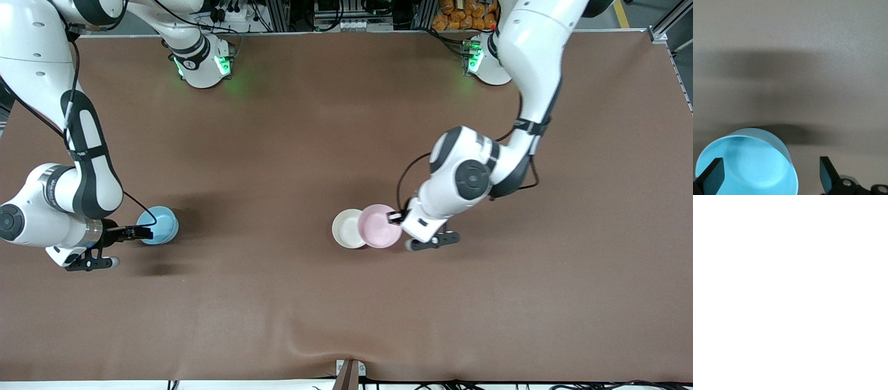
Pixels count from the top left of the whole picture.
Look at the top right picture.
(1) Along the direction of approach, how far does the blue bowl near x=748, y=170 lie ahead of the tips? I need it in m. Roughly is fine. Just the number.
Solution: 0.07
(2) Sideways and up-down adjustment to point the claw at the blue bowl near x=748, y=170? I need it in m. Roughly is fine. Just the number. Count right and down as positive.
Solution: [-0.04, 0.05]
